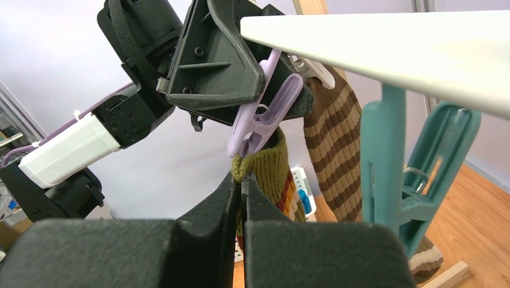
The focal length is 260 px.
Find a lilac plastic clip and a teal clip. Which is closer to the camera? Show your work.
Lilac plastic clip: pixel (259, 124), depth ≈ 14.7 cm
Teal clip: pixel (400, 208), depth ≈ 7.6 cm
Compare the depths: 7.6 < 14.7
Answer: teal clip
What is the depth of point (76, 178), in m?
0.42
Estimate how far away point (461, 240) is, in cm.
48.3
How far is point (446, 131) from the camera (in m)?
0.07
